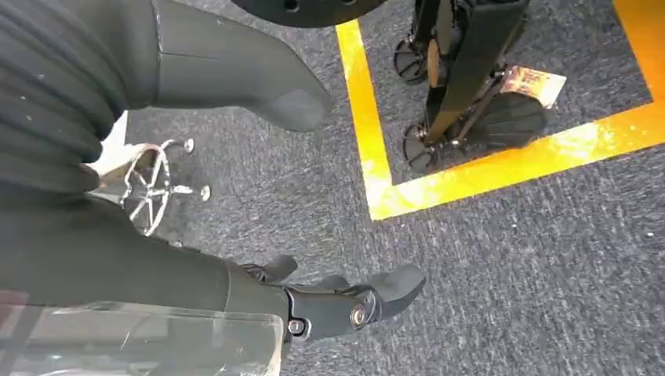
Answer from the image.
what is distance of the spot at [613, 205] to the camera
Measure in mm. It's 468 millimeters away.
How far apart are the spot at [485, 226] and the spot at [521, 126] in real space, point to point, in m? Approximately 0.169 meters.
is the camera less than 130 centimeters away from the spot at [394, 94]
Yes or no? yes
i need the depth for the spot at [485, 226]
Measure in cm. About 55.4 centimeters from the camera.
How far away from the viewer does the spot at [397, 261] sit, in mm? About 626 millimeters from the camera.
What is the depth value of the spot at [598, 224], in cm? Approximately 47.4 centimeters.
